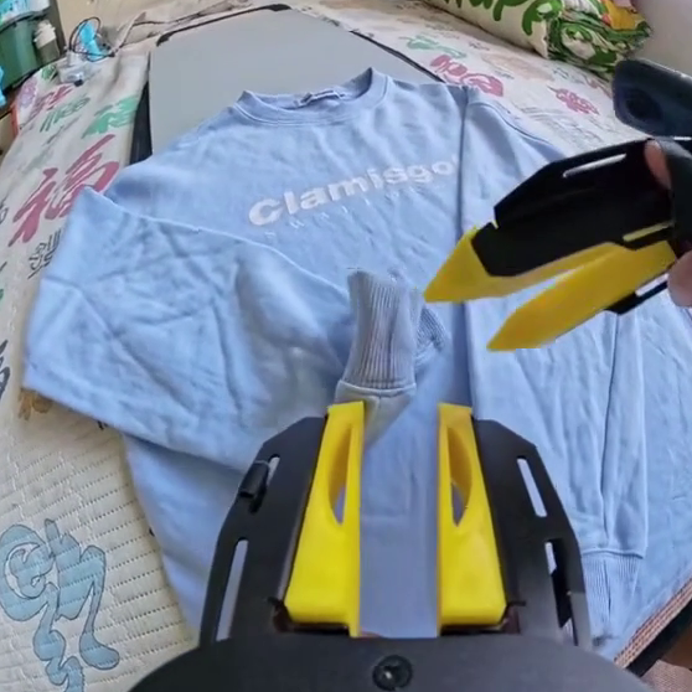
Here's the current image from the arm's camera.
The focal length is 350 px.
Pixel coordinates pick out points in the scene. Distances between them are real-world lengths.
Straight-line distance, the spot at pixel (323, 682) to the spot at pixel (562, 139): 864 mm.
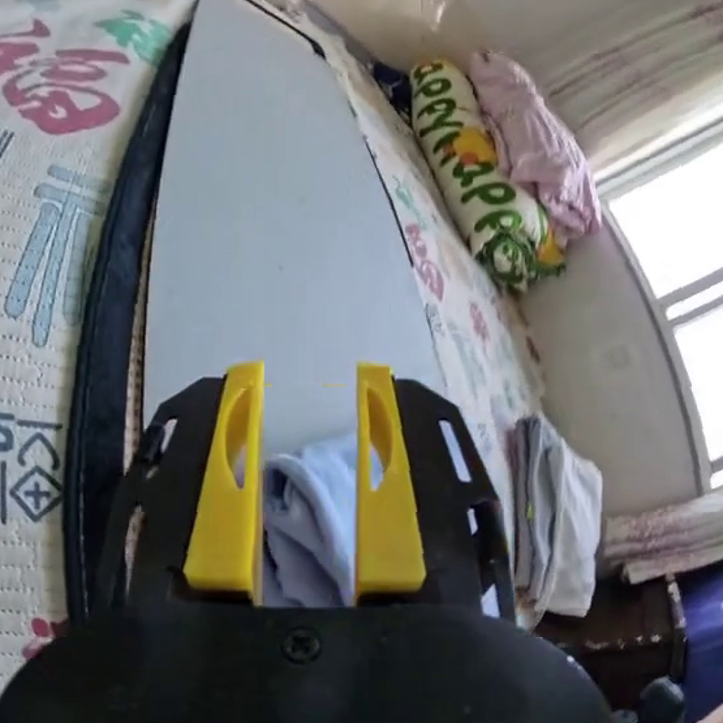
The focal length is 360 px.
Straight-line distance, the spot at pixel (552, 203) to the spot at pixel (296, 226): 1459 mm.
